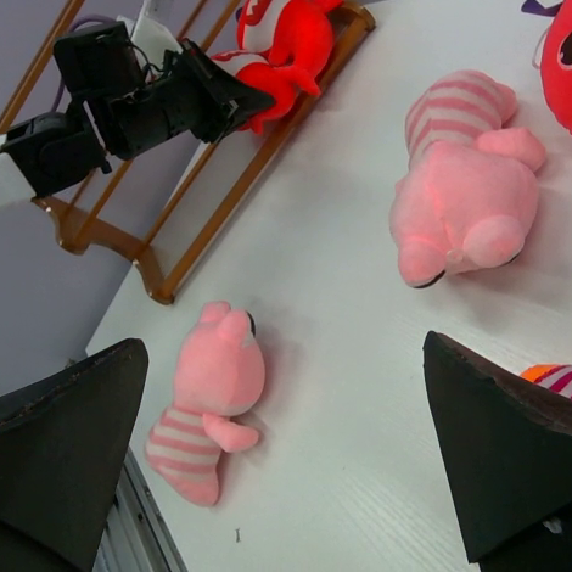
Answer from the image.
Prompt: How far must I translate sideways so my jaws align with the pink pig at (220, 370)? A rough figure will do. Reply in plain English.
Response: The side-to-side move that centers the gripper on the pink pig at (220, 370) is 7 cm to the left.

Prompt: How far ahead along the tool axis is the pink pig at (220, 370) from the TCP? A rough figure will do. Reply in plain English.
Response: The remaining forward travel before the fingers are even with the pink pig at (220, 370) is 15 cm.

